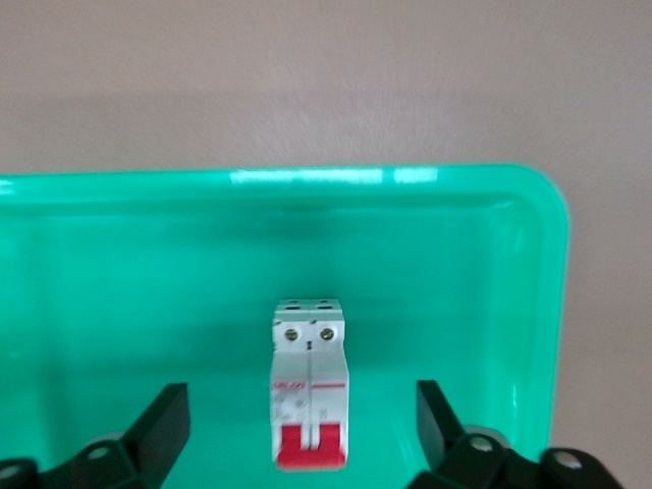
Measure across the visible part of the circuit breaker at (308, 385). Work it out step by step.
Real span ≈ 3.5 cm
Opposite edges: (270, 385), (348, 385)
Span in pixels = 348 - 270 = 78 px
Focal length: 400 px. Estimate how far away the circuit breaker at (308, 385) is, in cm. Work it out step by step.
Distance = focal length × real span / span in pixels = 400 × 3.5 / 78 = 17.9 cm
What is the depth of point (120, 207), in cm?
21.9
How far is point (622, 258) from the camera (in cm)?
24.4
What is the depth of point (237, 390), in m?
0.247
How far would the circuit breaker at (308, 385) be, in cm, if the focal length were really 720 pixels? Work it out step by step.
Distance = focal length × real span / span in pixels = 720 × 3.5 / 78 = 32.3 cm
